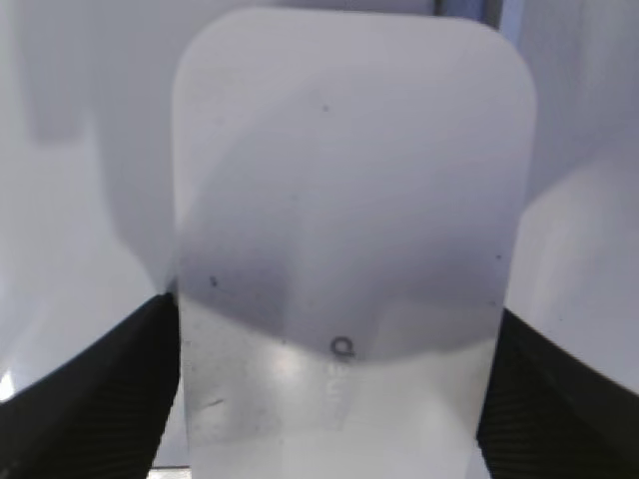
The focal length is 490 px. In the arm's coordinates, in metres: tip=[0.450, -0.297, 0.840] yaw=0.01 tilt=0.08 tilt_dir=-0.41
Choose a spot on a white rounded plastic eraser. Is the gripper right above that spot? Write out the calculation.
White rounded plastic eraser: pixel (350, 200)
Going straight down, the gripper lands at: (317, 323)
Gap right in the picture: about 0.004 m
Gap up in the picture: about 0.041 m
Picture right, in the arm's axes = (cos(yaw), sin(yaw)) = (cos(0.01), sin(0.01)) = (1.000, 0.010)
Picture up, in the arm's axes = (-sin(yaw), cos(yaw)) = (-0.010, 1.000)
Move = gap right * picture right + gap up * picture up = 0.004 * (1.000, 0.010) + 0.041 * (-0.010, 1.000) = (0.004, 0.041) m
Goal = tip + move = (0.450, -0.297) + (0.004, 0.041) = (0.454, -0.256) m
Length of the move = sqrt(0.004^2 + 0.041^2) = 0.041 m
Lined up (within 0.02 m)? 0.041 >= 0.02, so no
